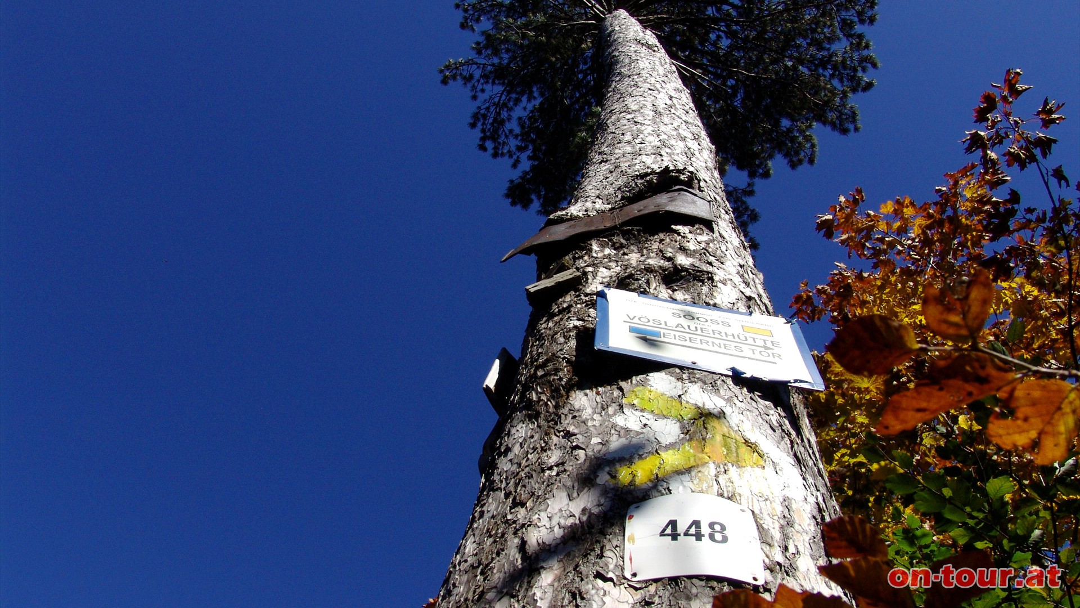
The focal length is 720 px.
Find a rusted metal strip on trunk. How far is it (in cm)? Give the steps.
Pixel: (619, 218)
Endpoints: (502, 256), (703, 198)
Span in the image = √((703 − 502)² + (256 − 198)²) = 209 px
Actual span ≈ 36.0 cm
Distance from the camera = focal length × actual span ÷ span in the image = 720 × 36.0 ÷ 209 = 124.0 cm
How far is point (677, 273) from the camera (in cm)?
105.4
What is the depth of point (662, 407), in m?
0.79
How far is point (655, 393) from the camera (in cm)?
80.5
